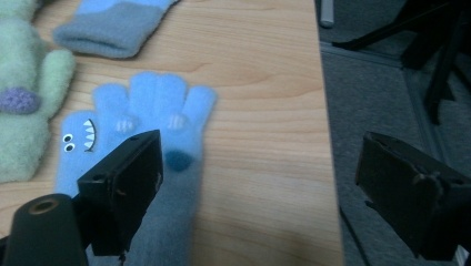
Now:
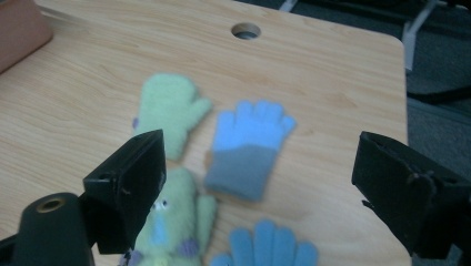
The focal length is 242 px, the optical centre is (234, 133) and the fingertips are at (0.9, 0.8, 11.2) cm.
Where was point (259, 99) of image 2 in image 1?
out of view
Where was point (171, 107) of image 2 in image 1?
out of view
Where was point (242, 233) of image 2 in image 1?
[112, 87]
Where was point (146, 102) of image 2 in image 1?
out of view
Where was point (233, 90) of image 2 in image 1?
out of view
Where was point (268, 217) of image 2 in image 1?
[149, 70]
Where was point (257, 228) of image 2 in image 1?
[133, 80]
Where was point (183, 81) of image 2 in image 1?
out of view
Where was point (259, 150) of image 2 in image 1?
[138, 7]
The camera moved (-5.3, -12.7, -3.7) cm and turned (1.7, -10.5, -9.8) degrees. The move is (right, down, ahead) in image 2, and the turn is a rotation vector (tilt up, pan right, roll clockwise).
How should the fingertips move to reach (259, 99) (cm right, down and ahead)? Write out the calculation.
Match in image 1: out of view, so can't triangulate
Estimated depth ≈ 31.3 cm
Right of the camera = (x − centre x) × depth / focal length = (259 − 234) × 31.3 / 242 = 3.2 cm
Down from the camera = (y − centre y) × depth / focal length = (99 − 133) × 31.3 / 242 = -4.4 cm
Offset = (right, down, depth) − fingertips = (3.2, -4.4, 31.3) − (0.9, 0.8, 11.2) = (2.3, -5.2, 20.1) cm
Between the fingers? no
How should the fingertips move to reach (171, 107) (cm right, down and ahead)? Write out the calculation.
Match in image 1: out of view, so can't triangulate
Estimated depth ≈ 27.2 cm
Right of the camera = (x − centre x) × depth / focal length = (171 − 234) × 27.2 / 242 = -7.1 cm
Down from the camera = (y − centre y) × depth / focal length = (107 − 133) × 27.2 / 242 = -2.9 cm
Offset = (right, down, depth) − fingertips = (-7.1, -2.9, 27.2) − (0.9, 0.8, 11.2) = (-8.0, -3.7, 16.0) cm
Between the fingers? no
